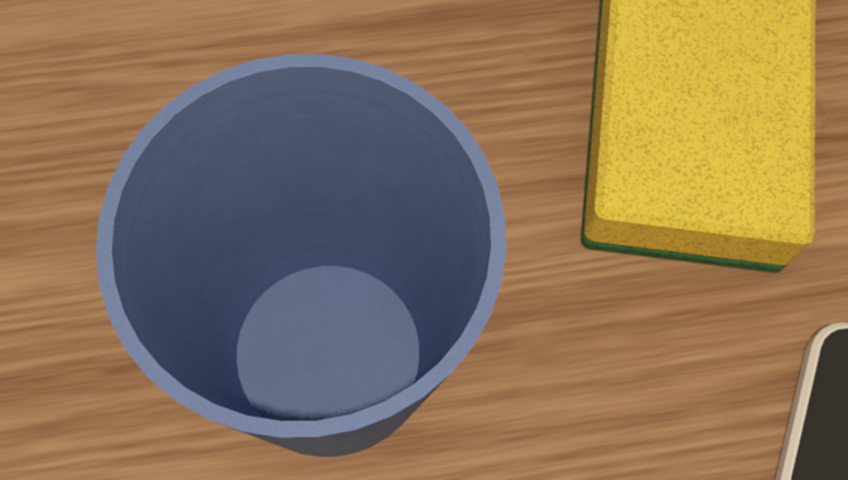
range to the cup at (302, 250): 305 mm
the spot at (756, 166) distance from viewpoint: 304 mm
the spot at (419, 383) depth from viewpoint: 210 mm
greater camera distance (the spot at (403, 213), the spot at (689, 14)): the spot at (689, 14)
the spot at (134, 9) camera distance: 347 mm
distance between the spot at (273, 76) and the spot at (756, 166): 142 mm
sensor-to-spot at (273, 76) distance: 234 mm
